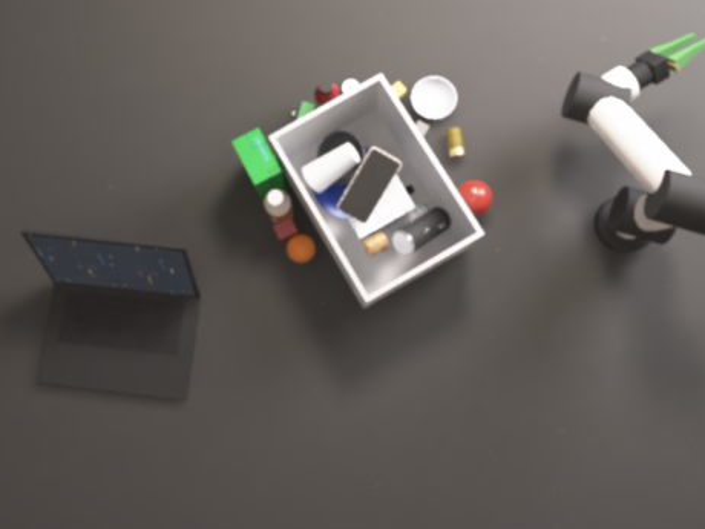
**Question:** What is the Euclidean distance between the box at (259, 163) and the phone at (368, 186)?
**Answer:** Around 0.22m.

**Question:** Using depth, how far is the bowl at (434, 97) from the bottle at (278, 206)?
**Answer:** Around 0.45m.

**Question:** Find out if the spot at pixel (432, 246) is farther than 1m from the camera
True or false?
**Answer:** True.

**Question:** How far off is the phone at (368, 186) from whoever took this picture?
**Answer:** Around 1.33m.

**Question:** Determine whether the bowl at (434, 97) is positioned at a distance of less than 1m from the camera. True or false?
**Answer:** False.

